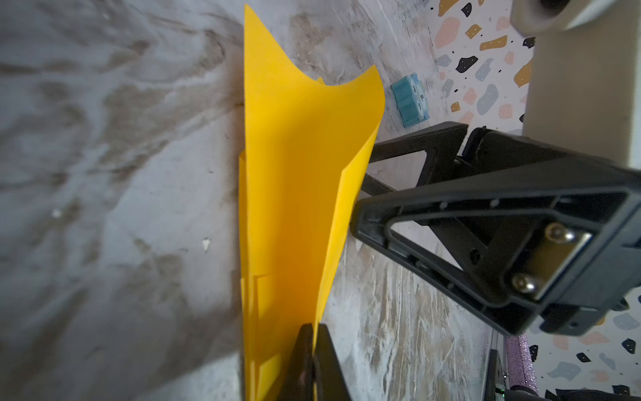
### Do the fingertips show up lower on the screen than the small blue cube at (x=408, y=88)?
Yes.

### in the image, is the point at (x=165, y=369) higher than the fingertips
No.

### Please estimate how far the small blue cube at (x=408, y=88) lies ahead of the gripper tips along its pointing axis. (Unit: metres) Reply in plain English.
Looking down the gripper's axis, the fingertips are behind the small blue cube at (x=408, y=88) by 0.22 metres.

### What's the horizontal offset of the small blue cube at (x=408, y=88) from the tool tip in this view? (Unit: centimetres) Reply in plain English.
Measured left/right from the fingertips, the small blue cube at (x=408, y=88) sits 11 centimetres to the right.

